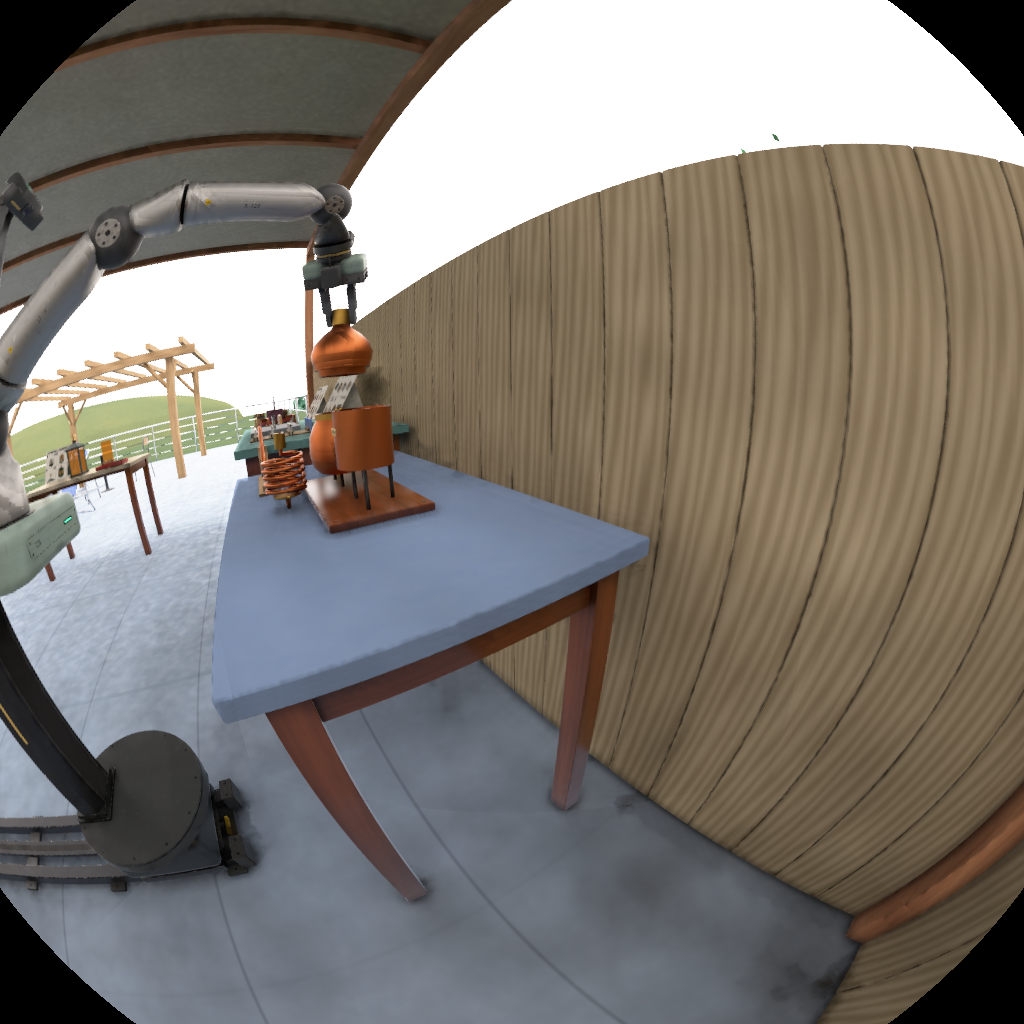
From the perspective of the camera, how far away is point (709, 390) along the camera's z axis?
0.50 metres

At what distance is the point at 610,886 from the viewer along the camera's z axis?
53.1cm

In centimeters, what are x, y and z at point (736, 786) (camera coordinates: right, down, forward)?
(45.7, 55.9, 54.3)

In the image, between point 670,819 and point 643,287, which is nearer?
point 643,287

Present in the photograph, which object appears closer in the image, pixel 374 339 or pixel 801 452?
pixel 801 452

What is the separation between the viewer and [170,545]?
2224mm

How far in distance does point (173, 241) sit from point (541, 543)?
3854mm

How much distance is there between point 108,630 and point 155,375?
544.4cm

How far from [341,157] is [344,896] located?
3.28 m

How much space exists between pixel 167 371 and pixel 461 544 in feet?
22.94

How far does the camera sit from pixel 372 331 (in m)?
1.58

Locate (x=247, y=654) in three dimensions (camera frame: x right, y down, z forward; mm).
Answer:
(-243, 131, 277)

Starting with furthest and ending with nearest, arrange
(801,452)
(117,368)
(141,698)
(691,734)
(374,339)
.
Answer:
1. (117,368)
2. (374,339)
3. (141,698)
4. (691,734)
5. (801,452)

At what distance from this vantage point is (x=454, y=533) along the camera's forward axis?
0.56 meters

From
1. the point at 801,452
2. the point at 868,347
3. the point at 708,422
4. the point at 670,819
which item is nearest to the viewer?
the point at 868,347

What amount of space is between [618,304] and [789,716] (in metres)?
0.77

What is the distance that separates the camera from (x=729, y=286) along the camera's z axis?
1.387 ft

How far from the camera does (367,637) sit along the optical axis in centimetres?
32.0

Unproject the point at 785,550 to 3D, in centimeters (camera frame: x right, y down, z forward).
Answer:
(39.2, 5.5, 45.1)

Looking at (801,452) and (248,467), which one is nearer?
(801,452)

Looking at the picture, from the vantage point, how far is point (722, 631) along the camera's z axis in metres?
0.56

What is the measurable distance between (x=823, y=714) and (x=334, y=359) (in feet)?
3.31

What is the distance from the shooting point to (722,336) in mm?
458
